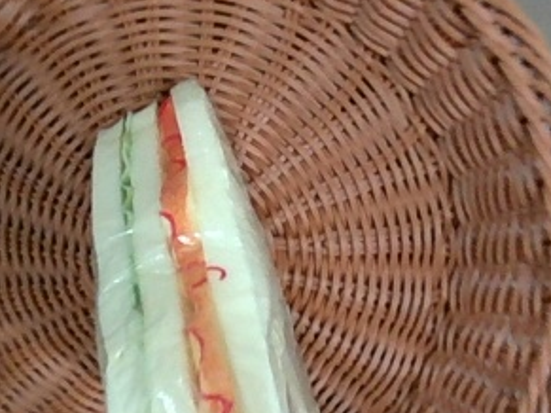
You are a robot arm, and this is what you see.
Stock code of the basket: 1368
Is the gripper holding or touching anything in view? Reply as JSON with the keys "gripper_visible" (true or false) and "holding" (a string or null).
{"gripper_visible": false, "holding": null}
Report the depth value at the spot at pixel [82, 44]. Report lengths in centimeters. Round it.
29 centimeters
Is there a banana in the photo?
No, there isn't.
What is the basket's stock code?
1368
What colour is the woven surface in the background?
Reddish brown
What's nearer the camera in this picture, the sandwich located at [188, 338] or the basket located at [425, 42]?
the sandwich
